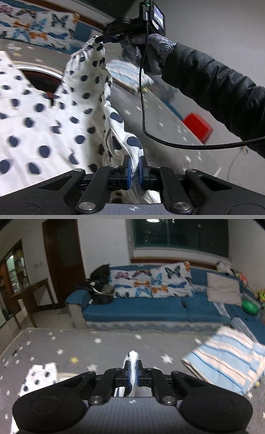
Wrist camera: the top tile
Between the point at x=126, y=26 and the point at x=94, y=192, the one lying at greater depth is the point at x=126, y=26.
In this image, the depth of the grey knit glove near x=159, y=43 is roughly three hundred twenty-three millimetres.
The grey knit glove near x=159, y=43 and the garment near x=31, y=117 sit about two hundred eighty-five millimetres from each other.
